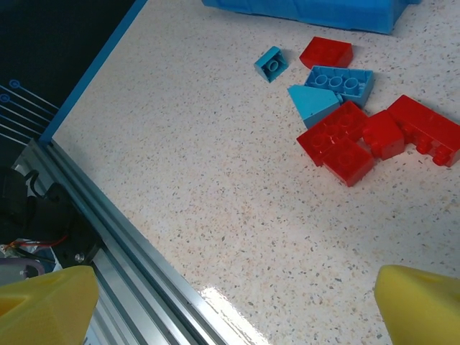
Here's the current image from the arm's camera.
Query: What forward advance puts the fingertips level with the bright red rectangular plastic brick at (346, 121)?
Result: Estimated 0.198 m.
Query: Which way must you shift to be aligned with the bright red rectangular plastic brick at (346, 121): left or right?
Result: Right!
